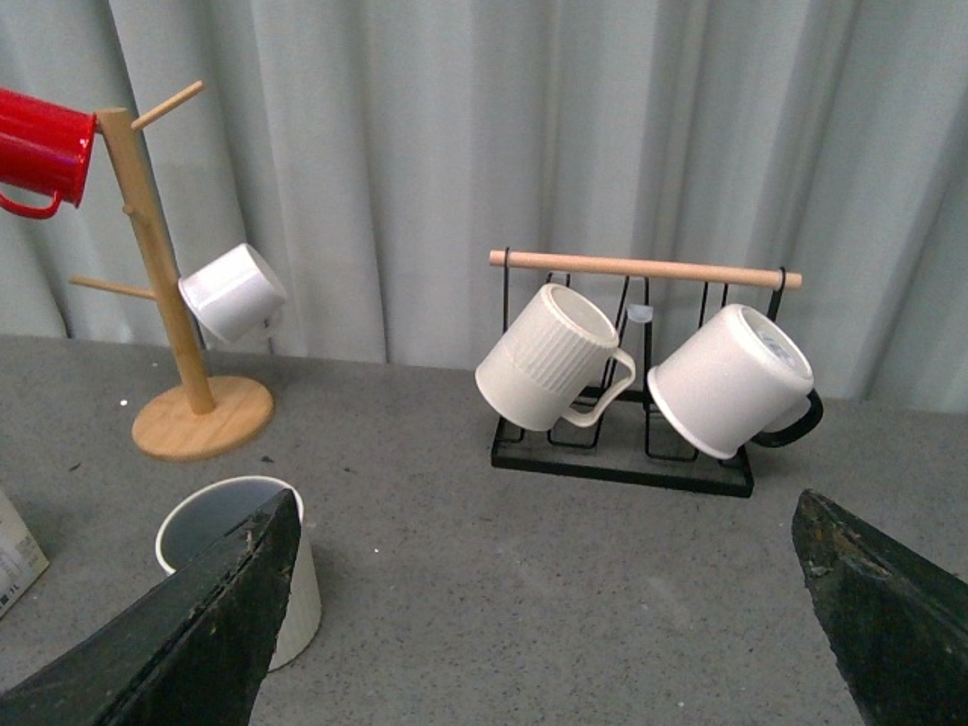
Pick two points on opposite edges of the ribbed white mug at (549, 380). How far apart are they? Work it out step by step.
Actual span ≈ 11.4 cm
Edges: (515, 423), (603, 314)
Span in the image = √((603 - 515)² + (423 - 314)²) = 140 px
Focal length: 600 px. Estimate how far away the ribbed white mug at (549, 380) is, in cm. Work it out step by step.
Distance from the camera = focal length · actual span / span in the image = 600 · 11.4 / 140 = 48.9 cm
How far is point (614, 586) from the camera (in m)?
0.429
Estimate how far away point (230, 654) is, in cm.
7.7
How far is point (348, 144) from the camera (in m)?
0.565
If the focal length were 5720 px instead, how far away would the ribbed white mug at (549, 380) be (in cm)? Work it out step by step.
Distance from the camera = focal length · actual span / span in the image = 5720 · 11.4 / 140 = 465.8 cm
